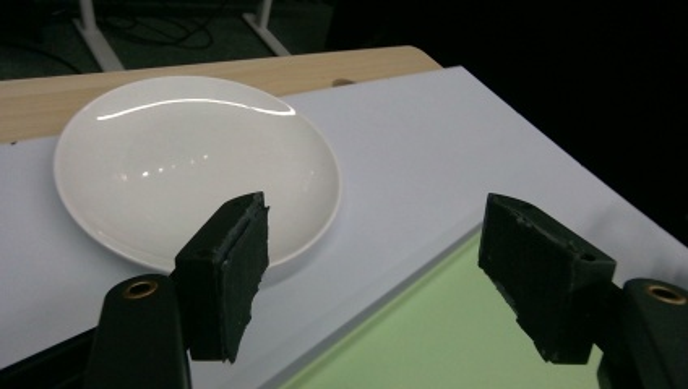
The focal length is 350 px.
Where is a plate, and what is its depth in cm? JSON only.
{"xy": [195, 162], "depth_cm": 28.3}
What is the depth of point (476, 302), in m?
0.292
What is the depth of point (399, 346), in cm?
24.3
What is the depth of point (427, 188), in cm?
37.1
